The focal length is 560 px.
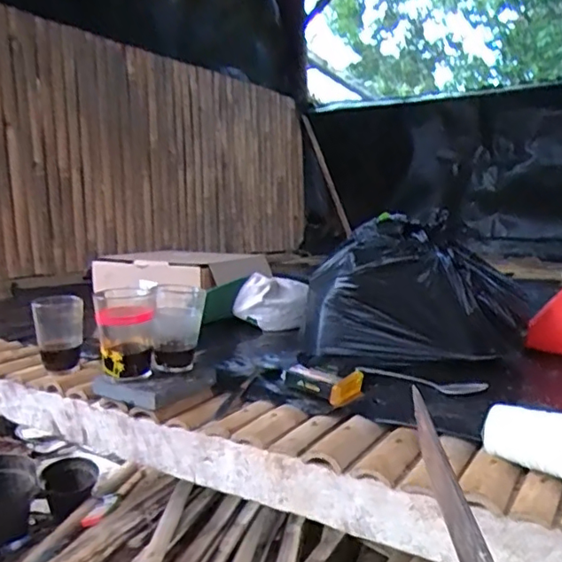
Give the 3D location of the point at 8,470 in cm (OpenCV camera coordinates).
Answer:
(-68.3, 47.5, 142.4)

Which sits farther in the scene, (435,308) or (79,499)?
(79,499)

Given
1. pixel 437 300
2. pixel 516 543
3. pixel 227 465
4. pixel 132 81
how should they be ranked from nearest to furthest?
pixel 516 543 → pixel 227 465 → pixel 437 300 → pixel 132 81

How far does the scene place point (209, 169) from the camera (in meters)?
1.966

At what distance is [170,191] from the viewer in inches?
68.71

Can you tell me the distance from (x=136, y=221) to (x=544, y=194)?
4.599 feet

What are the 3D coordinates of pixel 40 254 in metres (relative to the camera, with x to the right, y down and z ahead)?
(-0.605, -0.066, 1.426)

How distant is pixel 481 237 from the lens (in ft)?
6.811

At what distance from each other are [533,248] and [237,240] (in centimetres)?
108.4

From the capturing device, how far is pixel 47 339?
766mm

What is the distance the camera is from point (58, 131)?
4.527 ft

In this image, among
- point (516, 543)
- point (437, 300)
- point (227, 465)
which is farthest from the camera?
point (437, 300)

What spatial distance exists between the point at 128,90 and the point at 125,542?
117.6cm

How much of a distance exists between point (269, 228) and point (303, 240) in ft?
0.725

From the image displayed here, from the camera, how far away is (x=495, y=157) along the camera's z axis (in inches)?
79.79

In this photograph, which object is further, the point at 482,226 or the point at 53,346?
the point at 482,226

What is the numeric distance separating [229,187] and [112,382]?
4.874ft

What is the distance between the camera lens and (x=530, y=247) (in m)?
1.983

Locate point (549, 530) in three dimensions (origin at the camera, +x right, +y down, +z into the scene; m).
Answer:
(0.199, 0.185, 0.403)

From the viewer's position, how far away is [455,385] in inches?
25.94

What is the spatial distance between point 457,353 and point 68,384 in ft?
1.657

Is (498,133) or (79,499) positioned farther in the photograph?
(498,133)

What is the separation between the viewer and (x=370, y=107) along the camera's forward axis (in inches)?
84.59
